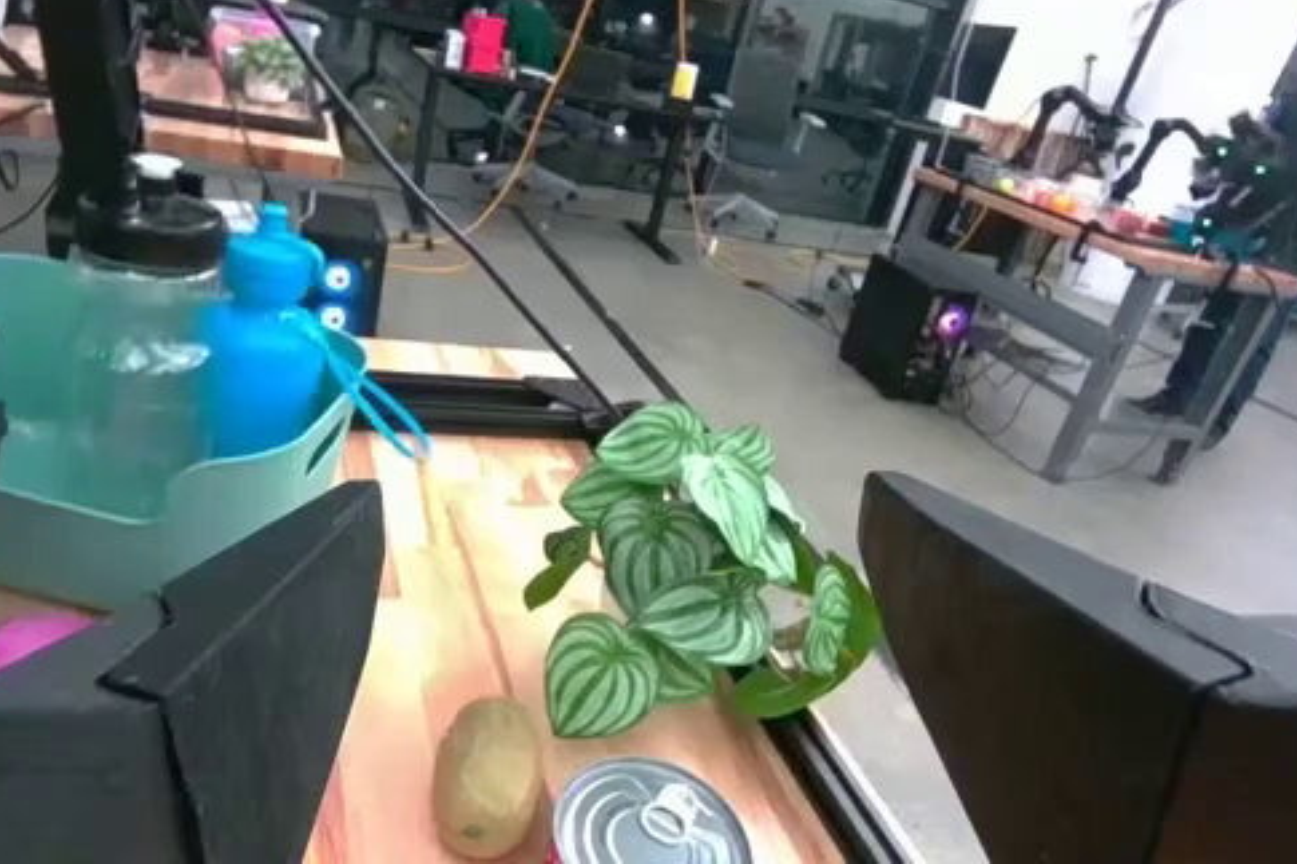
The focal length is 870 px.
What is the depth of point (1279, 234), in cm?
282.2
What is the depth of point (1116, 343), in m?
2.860
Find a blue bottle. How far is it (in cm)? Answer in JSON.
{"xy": [271, 357], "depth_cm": 47.2}
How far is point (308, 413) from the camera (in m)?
0.510
